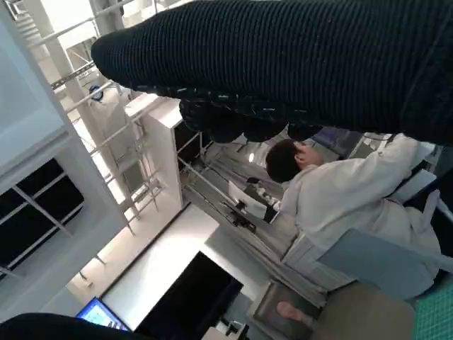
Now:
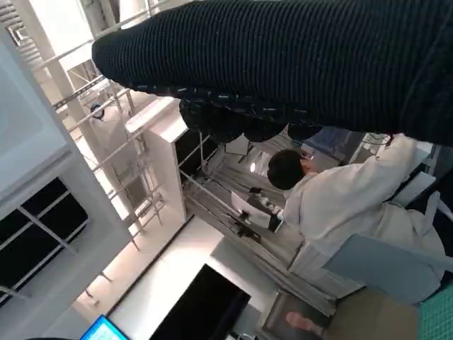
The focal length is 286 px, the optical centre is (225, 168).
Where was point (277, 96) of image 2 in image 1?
on the gripper
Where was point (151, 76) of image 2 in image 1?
on the gripper
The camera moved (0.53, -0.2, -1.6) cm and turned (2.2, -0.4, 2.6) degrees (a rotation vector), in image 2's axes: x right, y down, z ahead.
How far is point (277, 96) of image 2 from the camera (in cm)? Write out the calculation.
Same point in image 1: it moves with the camera, so can't triangulate
Depth by eye ≈ 7.2 cm
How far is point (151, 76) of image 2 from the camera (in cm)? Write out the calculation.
Same point in image 1: it moves with the camera, so can't triangulate
Depth by eye ≈ 8.3 cm
